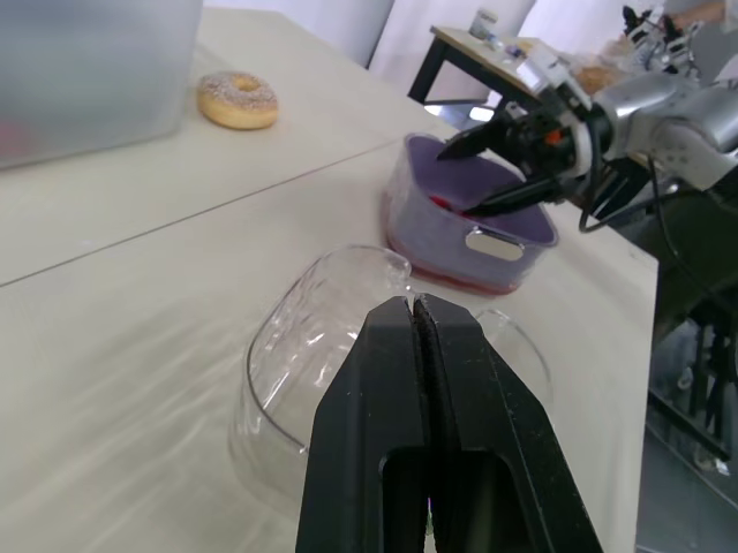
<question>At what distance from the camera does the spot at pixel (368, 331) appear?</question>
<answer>7.5 cm</answer>
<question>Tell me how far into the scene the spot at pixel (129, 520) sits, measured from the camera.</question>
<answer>19.6 cm</answer>
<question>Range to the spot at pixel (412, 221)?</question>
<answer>37.0 cm</answer>
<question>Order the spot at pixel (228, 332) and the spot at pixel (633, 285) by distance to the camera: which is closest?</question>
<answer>The spot at pixel (228, 332)</answer>
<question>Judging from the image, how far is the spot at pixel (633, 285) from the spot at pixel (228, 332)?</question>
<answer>51.6 cm</answer>
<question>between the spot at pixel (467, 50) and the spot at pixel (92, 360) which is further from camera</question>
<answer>The spot at pixel (467, 50)</answer>
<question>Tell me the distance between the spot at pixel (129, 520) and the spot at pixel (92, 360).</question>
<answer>8.8 cm</answer>
